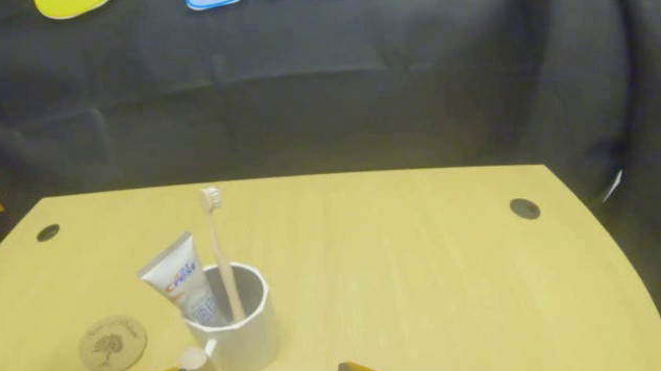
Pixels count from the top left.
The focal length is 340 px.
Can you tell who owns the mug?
No, I can't tell from the photo.
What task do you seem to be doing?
I seem to be handling or arranging toothbrushing items on a desk, though the exact step isn't clear.
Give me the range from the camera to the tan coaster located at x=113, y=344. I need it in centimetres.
The tan coaster located at x=113, y=344 sits about 27.3 centimeters away.
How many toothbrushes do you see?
I see one toothbrush.
